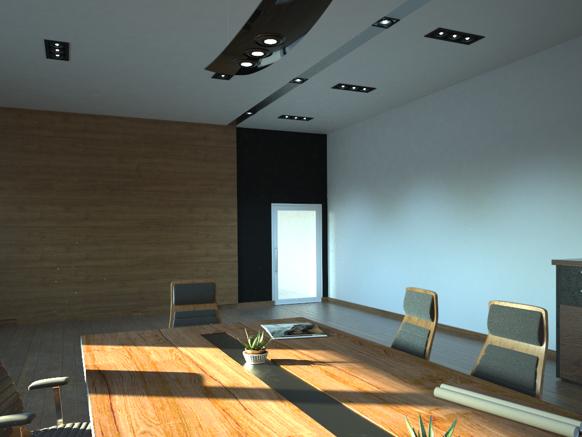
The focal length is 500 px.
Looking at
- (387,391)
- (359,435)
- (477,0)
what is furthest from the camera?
(477,0)

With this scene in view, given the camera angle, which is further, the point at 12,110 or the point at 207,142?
the point at 207,142

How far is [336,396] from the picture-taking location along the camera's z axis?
2246 mm

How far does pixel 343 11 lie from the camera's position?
4985 mm

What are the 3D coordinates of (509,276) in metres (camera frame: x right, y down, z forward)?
(2.87, 0.45, 6.62)

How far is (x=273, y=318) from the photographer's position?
9.06 meters

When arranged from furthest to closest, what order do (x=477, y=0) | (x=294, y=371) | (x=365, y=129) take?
(x=365, y=129)
(x=477, y=0)
(x=294, y=371)

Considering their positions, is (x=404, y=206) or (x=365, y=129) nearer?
(x=404, y=206)

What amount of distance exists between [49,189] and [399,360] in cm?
787

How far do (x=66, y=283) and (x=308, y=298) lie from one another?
4894 mm

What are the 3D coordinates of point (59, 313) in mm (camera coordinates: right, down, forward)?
(-4112, 1277, 8939)

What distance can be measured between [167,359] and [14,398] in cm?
85

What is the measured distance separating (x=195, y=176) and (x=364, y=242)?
3.55 m

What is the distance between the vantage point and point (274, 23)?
245 centimetres

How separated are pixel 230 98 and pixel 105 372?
245 inches

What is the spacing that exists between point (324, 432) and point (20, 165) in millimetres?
8564

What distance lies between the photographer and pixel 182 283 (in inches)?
173

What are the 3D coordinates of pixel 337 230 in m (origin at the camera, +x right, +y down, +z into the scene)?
(1.00, -0.24, 10.82)

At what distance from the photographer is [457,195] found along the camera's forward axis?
7473 mm

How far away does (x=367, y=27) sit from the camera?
17.6 feet

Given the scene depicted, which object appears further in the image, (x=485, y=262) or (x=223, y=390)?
(x=485, y=262)

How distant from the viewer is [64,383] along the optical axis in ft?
9.64

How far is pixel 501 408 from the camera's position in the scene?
1976 millimetres
